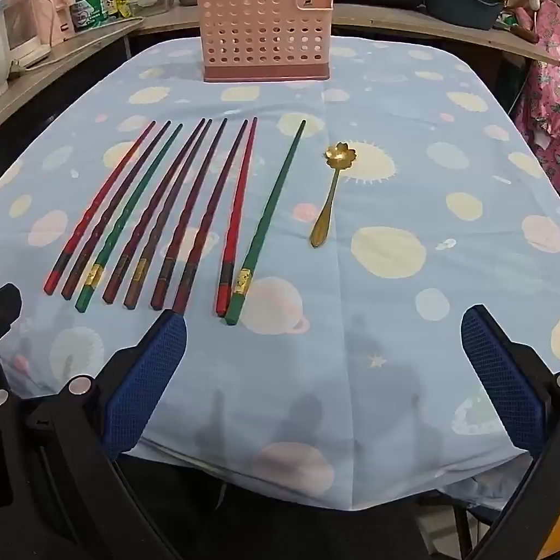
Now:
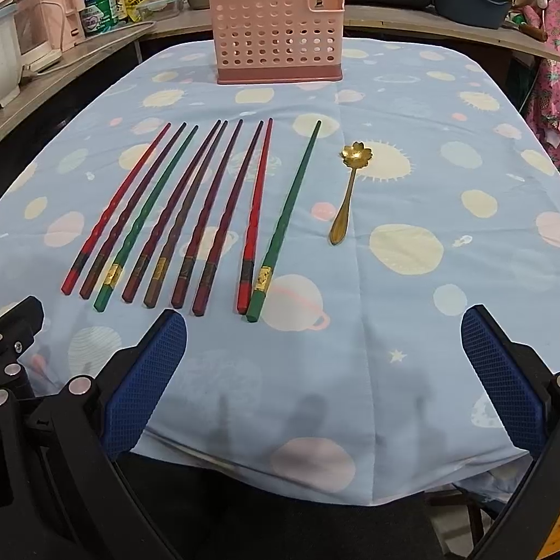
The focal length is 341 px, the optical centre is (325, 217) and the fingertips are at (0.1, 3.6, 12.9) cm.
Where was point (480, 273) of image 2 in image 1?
[464, 276]
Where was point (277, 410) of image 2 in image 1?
[255, 414]
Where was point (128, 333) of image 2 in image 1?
[107, 334]
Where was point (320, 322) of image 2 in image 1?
[299, 326]
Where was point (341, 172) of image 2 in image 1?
[324, 172]
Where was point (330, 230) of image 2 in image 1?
[311, 232]
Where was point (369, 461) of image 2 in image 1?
[348, 467]
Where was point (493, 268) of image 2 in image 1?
[477, 272]
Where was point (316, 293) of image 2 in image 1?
[296, 297]
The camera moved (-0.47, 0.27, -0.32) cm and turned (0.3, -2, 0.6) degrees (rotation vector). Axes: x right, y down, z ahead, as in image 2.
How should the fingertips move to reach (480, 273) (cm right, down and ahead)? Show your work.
Same point in image 1: (464, 276)
Lens distortion: too large to triangulate
Depth ≈ 22.8 cm
Right of the camera ≈ 11.3 cm
Down from the camera ≈ 4.0 cm
Offset = (right, down, depth) − fingertips = (11.3, 4.0, 22.8) − (0.1, 3.6, 12.9) = (11.2, 0.4, 9.9) cm
Is that point where the fingertips would close? no
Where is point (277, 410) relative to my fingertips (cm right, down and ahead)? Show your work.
Same point in image 1: (255, 414)
Lens distortion: too large to triangulate
Depth ≈ 16.1 cm
Right of the camera ≈ -2.6 cm
Down from the camera ≈ 10.3 cm
Offset = (right, down, depth) − fingertips = (-2.6, 10.3, 16.1) − (0.1, 3.6, 12.9) = (-2.7, 6.7, 3.2) cm
Is that point where the fingertips would close? no
